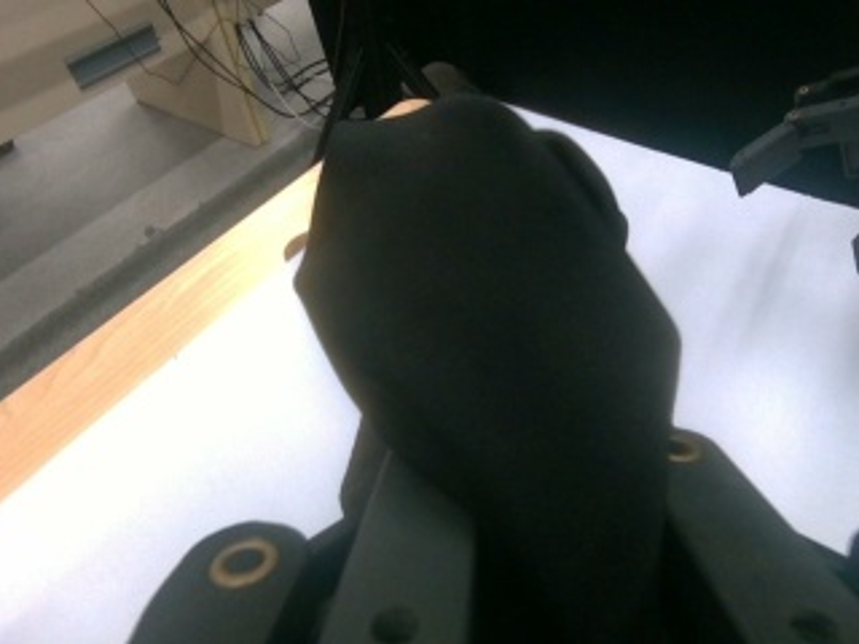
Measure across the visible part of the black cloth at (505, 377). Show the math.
Actual size ≈ 3.9 cm
Endpoints: (382, 439), (656, 302)
Size in the image = √((656 − 382)² + (439 − 302)²) = 306 px
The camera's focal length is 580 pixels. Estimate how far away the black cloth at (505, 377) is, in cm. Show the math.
Depth = focal length × actual size / size in the image = 580 × 3.9 / 306 = 7.4 cm
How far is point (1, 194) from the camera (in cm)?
158.0
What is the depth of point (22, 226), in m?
1.49
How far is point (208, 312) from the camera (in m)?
0.46
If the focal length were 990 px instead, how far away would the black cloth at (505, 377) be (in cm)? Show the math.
Depth = focal length × actual size / size in the image = 990 × 3.9 / 306 = 12.6 cm
